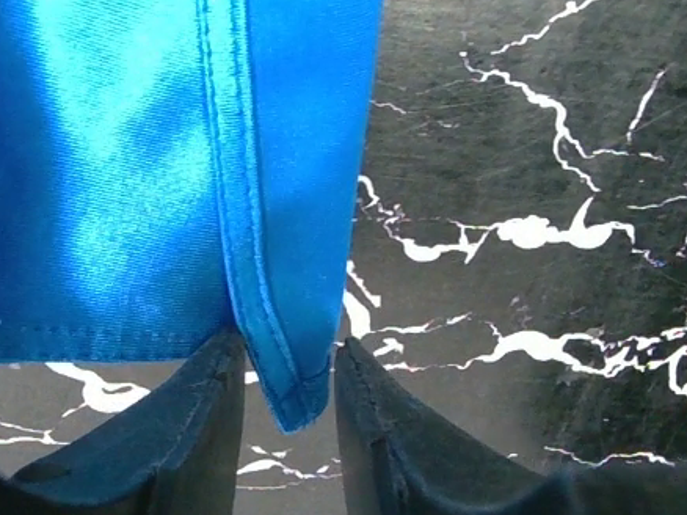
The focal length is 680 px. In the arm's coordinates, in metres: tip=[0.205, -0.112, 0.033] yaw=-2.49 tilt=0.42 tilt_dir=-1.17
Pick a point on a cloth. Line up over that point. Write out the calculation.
Cloth: at (7, 84)
Spot straight below the gripper: (285, 342)
Offset right in the picture ≈ -0.050 m
Offset up in the picture ≈ 0.057 m
Picture right, in the arm's axes = (cos(yaw), sin(yaw)) = (cos(-2.49), sin(-2.49)) = (-0.795, -0.606)
Picture up, in the arm's axes = (-sin(yaw), cos(yaw)) = (0.606, -0.795)
Move = offset right × picture right + offset up × picture up = -0.050 × (-0.795, -0.606) + 0.057 × (0.606, -0.795) = (0.074, -0.015) m
Target = tip + move = (0.205, -0.112) + (0.074, -0.015) = (0.279, -0.127) m
Length of the move = √(0.074² + (-0.015)²) = 0.076 m
Already lined up (within 0.02 m)? 0.076 ≥ 0.02, so no
